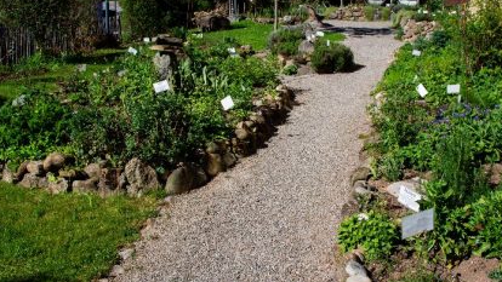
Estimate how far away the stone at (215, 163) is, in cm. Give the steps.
Edge pixels: (213, 153), (213, 177)
Physical span ~ 32.1 cm
Apparent span = 177 - 153 = 24 px
Focal length ~ 490 px
Depth = focal length * physical span / apparent span = 490 * 32.1 / 24 = 655.4 cm
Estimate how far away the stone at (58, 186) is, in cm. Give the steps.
Edge pixels: (48, 185), (69, 185)
Physical span ~ 25.4 cm
Apparent span = 69 - 48 = 21 px
Depth = focal length * physical span / apparent span = 490 * 25.4 / 21 = 592.7 cm
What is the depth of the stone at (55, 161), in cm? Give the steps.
Edge pixels: (42, 161), (65, 161)
Physical span ~ 27.7 cm
Apparent span = 65 - 42 = 23 px
Depth = focal length * physical span / apparent span = 490 * 27.7 / 23 = 590.1 cm
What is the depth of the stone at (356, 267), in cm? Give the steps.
Edge pixels: (344, 270), (366, 270)
Physical span ~ 17.7 cm
Apparent span = 366 - 344 = 22 px
Depth = focal length * physical span / apparent span = 490 * 17.7 / 22 = 394.2 cm
